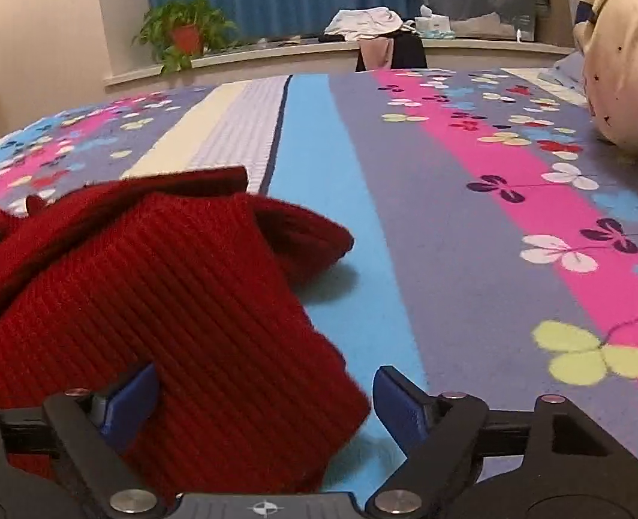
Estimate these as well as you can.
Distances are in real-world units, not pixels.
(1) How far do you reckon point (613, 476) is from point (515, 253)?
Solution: roughly 11.0 inches
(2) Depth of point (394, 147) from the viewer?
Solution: roughly 22.0 inches
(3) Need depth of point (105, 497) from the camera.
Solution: roughly 2.1 inches
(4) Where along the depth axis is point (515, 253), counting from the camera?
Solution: roughly 12.5 inches
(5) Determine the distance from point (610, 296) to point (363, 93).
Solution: roughly 29.9 inches
